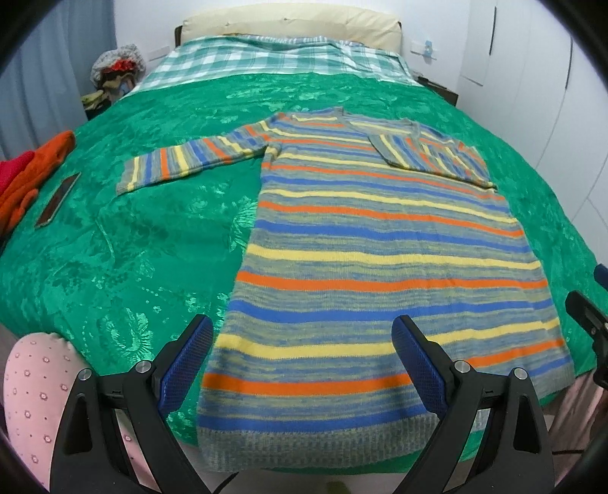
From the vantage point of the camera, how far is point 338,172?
0.925 feet

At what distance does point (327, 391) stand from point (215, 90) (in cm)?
87.3

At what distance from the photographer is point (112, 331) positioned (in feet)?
0.436

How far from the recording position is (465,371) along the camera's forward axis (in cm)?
6.3

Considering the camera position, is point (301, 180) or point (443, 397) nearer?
point (443, 397)

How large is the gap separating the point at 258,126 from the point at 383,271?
0.335 meters

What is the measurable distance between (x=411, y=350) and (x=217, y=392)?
0.115m

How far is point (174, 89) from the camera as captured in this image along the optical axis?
77.2 cm

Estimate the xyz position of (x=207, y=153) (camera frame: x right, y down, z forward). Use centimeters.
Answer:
(-14.6, -14.2, 31.5)

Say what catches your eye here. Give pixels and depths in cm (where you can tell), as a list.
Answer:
- cream pillow (288, 22)
- dark flat phone (56, 199)
- green bedspread (125, 243): 19.8 cm

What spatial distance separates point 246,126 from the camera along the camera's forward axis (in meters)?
0.379

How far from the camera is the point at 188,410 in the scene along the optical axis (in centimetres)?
11.1

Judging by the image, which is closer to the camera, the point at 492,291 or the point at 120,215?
the point at 492,291

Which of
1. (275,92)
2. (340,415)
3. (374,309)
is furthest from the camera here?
(275,92)

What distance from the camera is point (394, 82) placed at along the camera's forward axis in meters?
0.877

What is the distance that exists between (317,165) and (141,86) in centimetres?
156.2

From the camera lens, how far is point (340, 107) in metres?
0.421

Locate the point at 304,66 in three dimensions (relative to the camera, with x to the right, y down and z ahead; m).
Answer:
(0.004, -0.991, 1.010)
